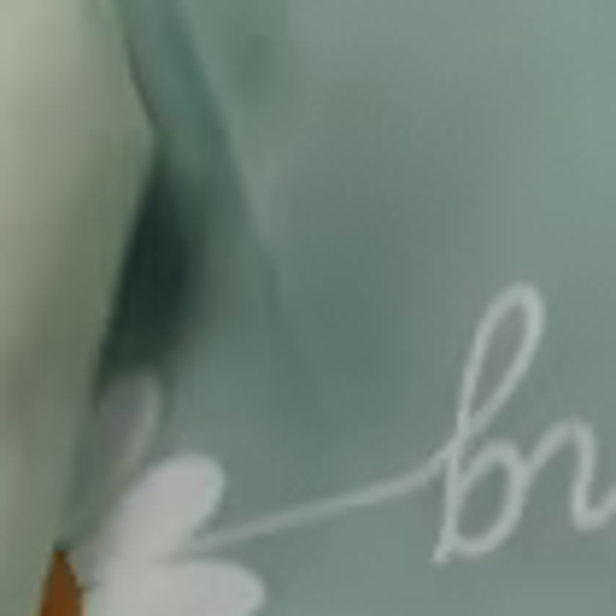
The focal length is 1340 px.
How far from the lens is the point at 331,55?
216 mm

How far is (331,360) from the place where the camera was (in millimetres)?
219

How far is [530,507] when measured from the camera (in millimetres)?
204

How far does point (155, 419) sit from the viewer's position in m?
0.24

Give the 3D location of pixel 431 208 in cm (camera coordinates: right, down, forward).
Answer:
(1.8, -1.5, 20.9)

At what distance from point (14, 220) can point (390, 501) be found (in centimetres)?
7.5

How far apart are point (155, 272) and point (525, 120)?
68mm

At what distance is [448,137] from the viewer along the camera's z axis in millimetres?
208

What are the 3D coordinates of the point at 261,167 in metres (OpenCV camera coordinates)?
(-0.008, -0.023, 0.223)

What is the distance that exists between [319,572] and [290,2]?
0.09 m

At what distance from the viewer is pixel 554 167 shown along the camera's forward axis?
0.20 meters

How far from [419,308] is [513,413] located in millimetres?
22

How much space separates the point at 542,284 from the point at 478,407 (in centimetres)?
2.1

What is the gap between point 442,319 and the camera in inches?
8.24

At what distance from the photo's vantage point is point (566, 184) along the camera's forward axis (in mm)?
200

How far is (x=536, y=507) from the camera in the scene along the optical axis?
0.20 m

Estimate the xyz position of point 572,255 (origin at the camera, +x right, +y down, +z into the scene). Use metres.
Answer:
(0.037, -0.007, 0.199)
